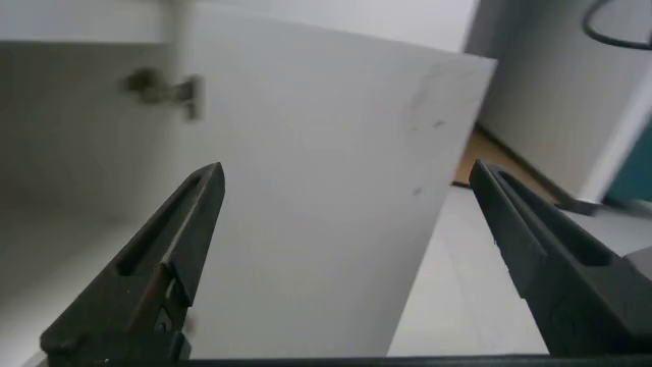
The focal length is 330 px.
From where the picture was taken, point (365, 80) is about 0.46 meters away.
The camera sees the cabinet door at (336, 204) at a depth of 0.53 meters.
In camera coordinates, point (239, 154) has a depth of 0.49 meters.
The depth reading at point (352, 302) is 0.60 meters.
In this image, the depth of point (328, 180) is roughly 0.52 meters.
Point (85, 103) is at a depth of 0.46 meters.
